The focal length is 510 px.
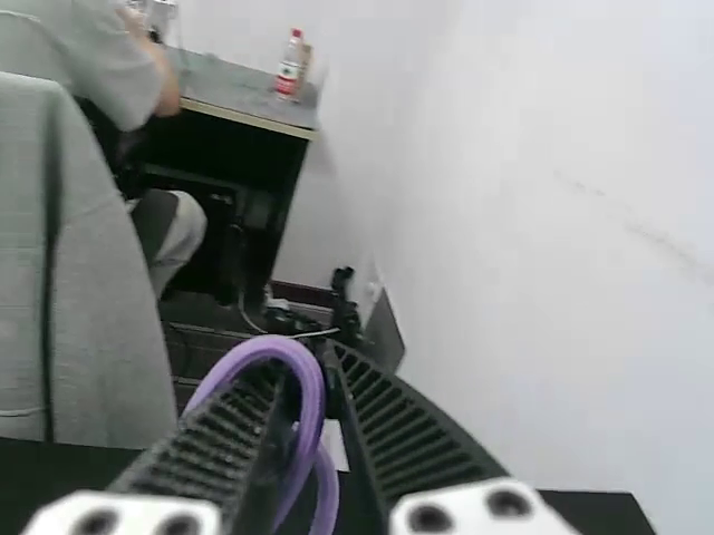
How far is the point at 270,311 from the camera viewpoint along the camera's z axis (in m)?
1.742

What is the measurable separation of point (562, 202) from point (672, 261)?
0.223 m

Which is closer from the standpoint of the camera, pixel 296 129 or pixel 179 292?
pixel 296 129

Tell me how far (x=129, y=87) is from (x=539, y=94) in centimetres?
68.6

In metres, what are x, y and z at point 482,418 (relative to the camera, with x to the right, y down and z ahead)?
(0.222, 0.261, 0.844)

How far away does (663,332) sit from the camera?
544mm

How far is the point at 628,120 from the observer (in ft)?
2.161

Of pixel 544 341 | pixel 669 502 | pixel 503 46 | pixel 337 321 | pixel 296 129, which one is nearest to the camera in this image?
pixel 669 502

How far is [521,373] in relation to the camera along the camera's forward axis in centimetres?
76.5

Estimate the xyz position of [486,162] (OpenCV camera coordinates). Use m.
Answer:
(0.275, -0.201, 1.010)

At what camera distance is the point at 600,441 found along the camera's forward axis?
1.951 feet

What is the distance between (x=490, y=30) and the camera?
1115 millimetres

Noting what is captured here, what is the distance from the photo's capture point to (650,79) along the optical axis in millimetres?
634

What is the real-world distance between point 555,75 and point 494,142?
179mm

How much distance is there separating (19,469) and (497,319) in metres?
0.697

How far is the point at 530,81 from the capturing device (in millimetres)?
913

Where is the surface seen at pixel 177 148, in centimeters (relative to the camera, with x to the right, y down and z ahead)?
(-55.2, -36.6, 162.5)

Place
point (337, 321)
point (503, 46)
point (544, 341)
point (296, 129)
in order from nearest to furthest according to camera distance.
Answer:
point (544, 341) → point (503, 46) → point (296, 129) → point (337, 321)

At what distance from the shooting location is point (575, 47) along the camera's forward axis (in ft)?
2.632

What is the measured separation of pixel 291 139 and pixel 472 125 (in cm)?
66.8

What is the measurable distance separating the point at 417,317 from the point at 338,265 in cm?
64.9

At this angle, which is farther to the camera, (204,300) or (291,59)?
(204,300)

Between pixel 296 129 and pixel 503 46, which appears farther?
pixel 296 129
